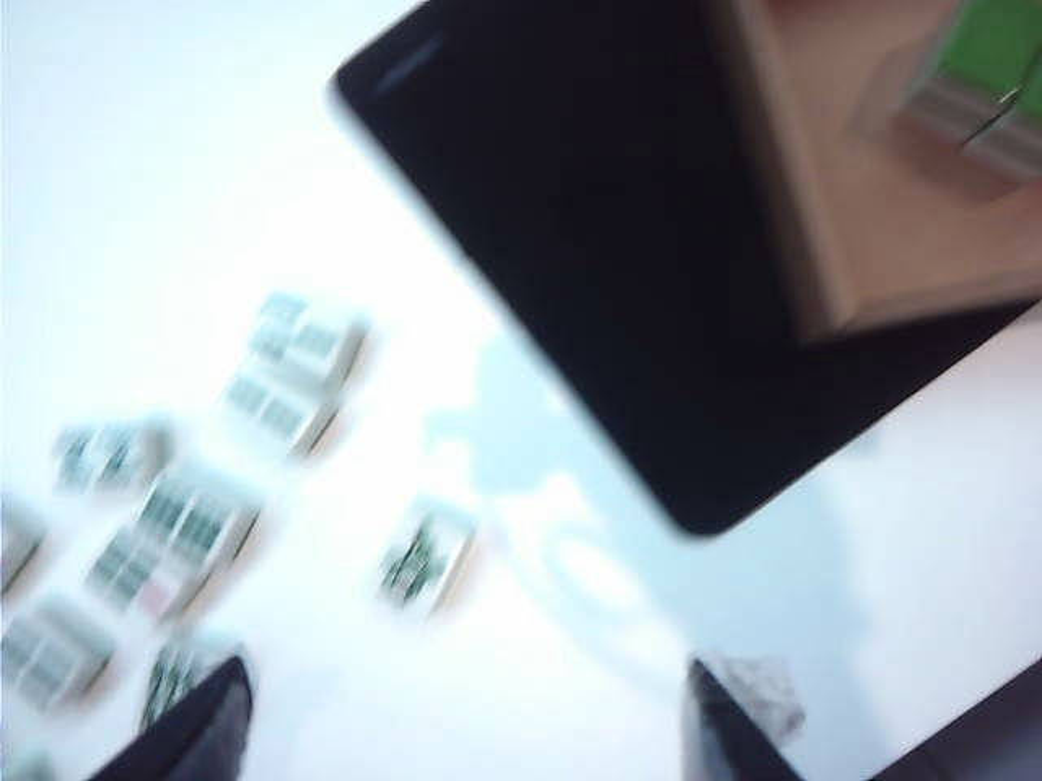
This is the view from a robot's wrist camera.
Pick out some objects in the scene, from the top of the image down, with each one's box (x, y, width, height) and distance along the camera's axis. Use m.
- cardboard box: [710, 0, 332, 338], 0.329 m
- black tray: [335, 0, 687, 534], 0.348 m
- white mahjong tile: [379, 500, 96, 113], 0.324 m

